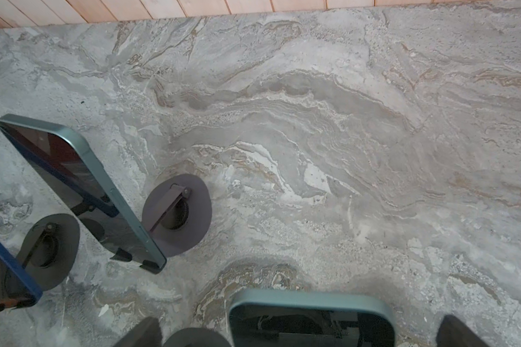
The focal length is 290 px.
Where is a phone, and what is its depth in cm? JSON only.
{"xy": [55, 149], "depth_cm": 18.2}
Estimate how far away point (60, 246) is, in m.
0.332
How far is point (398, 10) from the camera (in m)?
0.348
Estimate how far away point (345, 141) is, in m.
0.303
